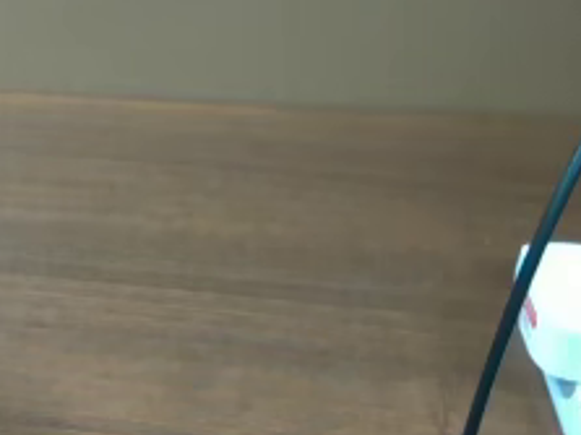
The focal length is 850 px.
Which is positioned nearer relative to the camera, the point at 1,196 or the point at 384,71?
the point at 1,196

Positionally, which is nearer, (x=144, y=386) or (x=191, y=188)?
(x=144, y=386)

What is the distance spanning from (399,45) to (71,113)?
24.5 centimetres

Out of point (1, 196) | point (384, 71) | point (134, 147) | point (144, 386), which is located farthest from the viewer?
point (384, 71)

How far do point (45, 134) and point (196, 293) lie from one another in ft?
0.689

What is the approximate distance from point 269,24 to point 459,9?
0.135 metres

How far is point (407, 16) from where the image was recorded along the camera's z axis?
0.608 m

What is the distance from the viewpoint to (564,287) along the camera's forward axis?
14.19 inches

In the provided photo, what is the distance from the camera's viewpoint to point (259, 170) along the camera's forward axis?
54.8cm

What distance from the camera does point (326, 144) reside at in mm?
588

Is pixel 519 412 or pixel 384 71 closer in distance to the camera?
pixel 519 412

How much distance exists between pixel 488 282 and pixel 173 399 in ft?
0.601

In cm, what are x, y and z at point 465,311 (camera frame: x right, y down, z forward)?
(8.4, 4.5, 43.8)

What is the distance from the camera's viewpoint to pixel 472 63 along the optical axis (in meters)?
0.627

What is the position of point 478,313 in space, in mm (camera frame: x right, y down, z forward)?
(90, 46, 437)

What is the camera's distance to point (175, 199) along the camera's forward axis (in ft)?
1.679

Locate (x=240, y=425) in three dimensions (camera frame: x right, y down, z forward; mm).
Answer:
(-22, 85, 359)

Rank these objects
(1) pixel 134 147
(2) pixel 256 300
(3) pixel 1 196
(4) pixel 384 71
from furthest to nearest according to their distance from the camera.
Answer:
(4) pixel 384 71
(1) pixel 134 147
(3) pixel 1 196
(2) pixel 256 300

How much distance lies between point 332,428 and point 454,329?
0.094 m

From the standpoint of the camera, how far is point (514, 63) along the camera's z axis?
62.8 cm

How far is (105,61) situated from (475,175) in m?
0.280

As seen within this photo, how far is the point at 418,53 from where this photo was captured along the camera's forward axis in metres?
0.623

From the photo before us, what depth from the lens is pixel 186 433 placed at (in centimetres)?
35.2
